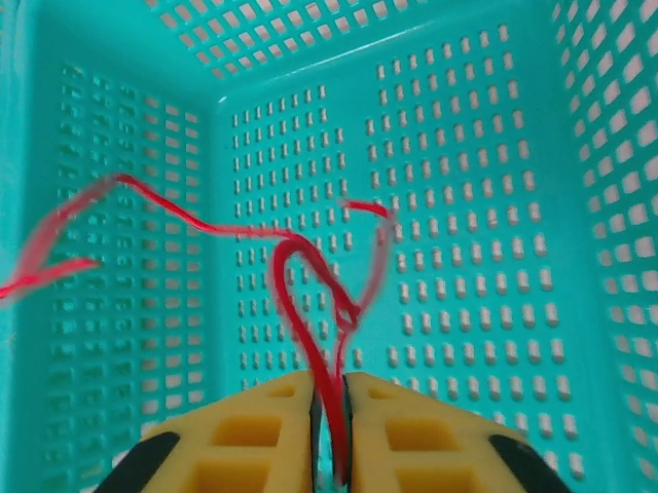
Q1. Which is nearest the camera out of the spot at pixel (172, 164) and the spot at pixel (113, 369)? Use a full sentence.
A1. Between the spot at pixel (113, 369) and the spot at pixel (172, 164), the nearer to the camera turns out to be the spot at pixel (113, 369).

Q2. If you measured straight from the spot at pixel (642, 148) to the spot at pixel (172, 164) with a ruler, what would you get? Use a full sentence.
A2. Taking depth into account, the spot at pixel (642, 148) and the spot at pixel (172, 164) are 223mm apart.

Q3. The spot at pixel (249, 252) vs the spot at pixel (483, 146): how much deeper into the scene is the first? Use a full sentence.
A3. The camera's distance to the spot at pixel (249, 252) is greater than its distance to the spot at pixel (483, 146) by 51mm.

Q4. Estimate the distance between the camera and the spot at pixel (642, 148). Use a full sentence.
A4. The spot at pixel (642, 148) appears at a camera distance of 121mm.

